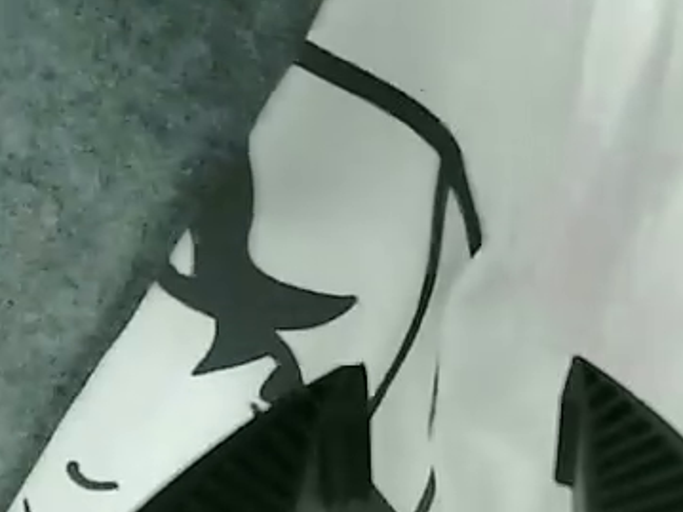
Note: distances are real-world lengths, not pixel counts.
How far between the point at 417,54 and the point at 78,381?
9.8cm

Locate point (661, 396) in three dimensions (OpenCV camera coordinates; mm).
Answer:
(54, 24, 143)

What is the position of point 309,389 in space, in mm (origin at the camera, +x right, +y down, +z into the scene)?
(-5, 19, 125)

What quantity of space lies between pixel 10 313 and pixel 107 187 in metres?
0.04

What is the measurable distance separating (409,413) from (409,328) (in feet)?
0.06

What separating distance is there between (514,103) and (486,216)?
0.02m

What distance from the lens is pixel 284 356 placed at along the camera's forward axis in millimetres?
167

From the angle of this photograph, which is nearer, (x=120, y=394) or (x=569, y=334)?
(x=569, y=334)

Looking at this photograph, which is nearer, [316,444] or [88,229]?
[316,444]

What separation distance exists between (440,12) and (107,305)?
89 millimetres

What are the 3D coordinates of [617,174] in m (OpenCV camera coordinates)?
(0.049, -0.014, 0.148)

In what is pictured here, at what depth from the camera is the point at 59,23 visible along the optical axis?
163 mm

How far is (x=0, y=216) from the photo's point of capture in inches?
6.94

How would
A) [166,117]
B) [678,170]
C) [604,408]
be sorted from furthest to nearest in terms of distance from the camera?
[166,117]
[678,170]
[604,408]

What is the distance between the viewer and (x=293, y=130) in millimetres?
154

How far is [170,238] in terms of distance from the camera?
172 mm

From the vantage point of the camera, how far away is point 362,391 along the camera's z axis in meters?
0.13

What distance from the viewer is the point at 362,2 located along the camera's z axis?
5.75 inches

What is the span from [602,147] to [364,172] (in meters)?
0.04

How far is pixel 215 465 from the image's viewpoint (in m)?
0.11

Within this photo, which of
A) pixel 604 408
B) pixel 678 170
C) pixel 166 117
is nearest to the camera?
pixel 604 408

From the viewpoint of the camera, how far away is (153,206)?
17.1cm

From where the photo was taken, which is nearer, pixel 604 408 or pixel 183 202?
pixel 604 408
